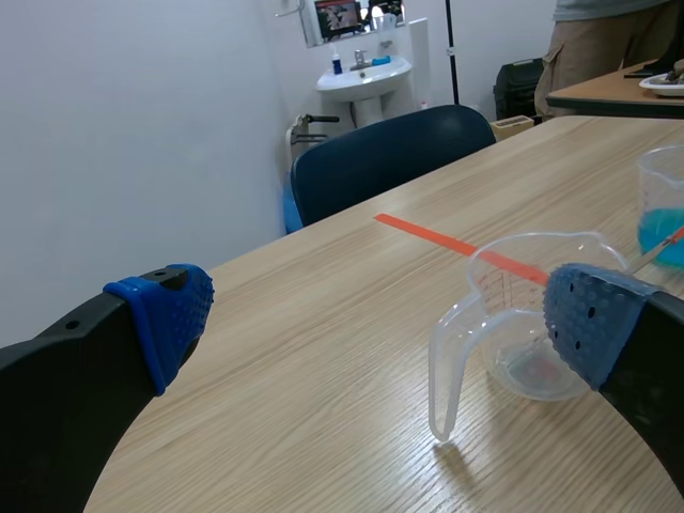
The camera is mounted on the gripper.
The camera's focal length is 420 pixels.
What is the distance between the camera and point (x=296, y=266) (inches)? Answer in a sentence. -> From where the picture was taken, point (x=296, y=266) is about 20.2 in away.
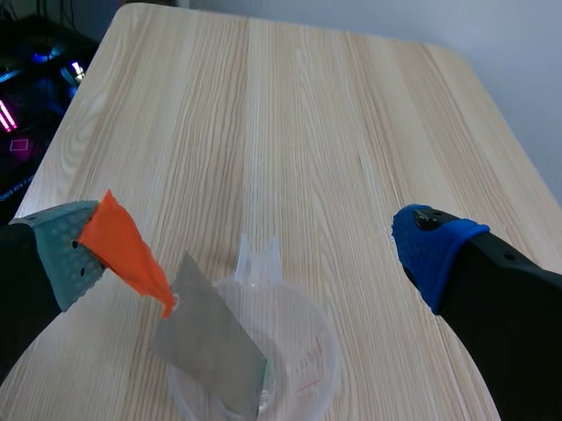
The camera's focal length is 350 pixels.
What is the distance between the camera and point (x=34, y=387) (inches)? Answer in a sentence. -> From where the picture was taken, point (x=34, y=387) is about 9.2 in away.
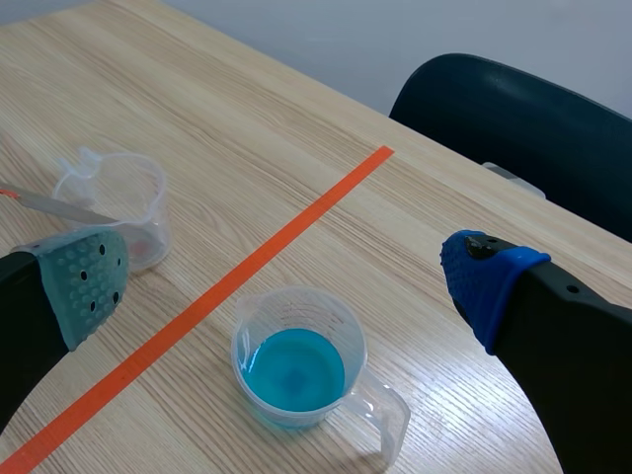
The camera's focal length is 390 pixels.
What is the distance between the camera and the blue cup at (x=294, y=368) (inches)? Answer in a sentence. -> From where the picture was taken, the blue cup at (x=294, y=368) is about 13.0 in away.
